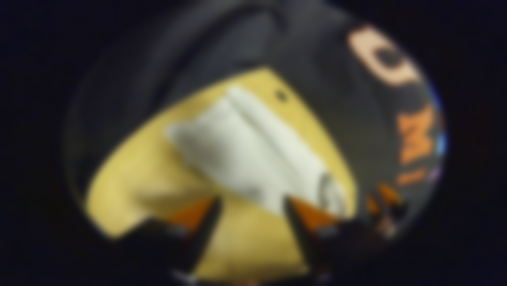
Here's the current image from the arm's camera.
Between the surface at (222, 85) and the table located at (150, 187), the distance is 27.9 cm.
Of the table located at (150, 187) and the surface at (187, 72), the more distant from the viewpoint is the surface at (187, 72).
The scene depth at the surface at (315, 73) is 38.1 cm.
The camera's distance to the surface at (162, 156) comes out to 14.9 cm.
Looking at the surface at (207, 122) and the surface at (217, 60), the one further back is the surface at (217, 60).
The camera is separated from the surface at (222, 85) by 27.0 cm.
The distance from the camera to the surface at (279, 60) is 40.8 cm.
